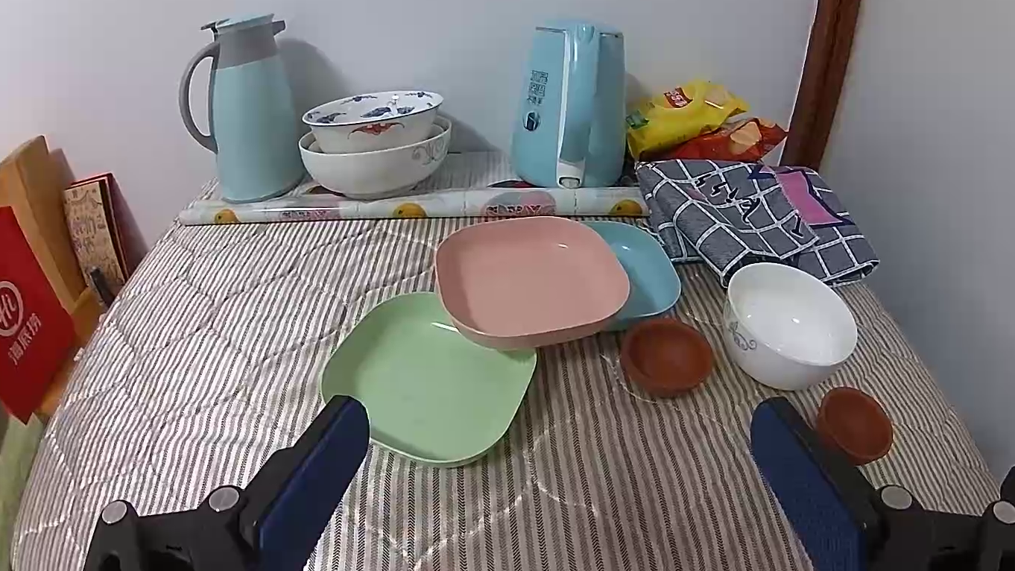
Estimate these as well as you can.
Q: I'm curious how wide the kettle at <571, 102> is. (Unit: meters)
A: The kettle at <571, 102>: about 0.130 m.
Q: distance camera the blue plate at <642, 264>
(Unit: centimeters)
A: Looks like 44.9 cm.
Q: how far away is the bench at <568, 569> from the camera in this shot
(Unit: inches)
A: Its depth is about 8.9 in.
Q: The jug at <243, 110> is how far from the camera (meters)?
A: Roughly 0.441 m.
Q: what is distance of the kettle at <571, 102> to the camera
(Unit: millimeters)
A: Close to 445 mm.
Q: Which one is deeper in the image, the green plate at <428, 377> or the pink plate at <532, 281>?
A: That would be the pink plate.
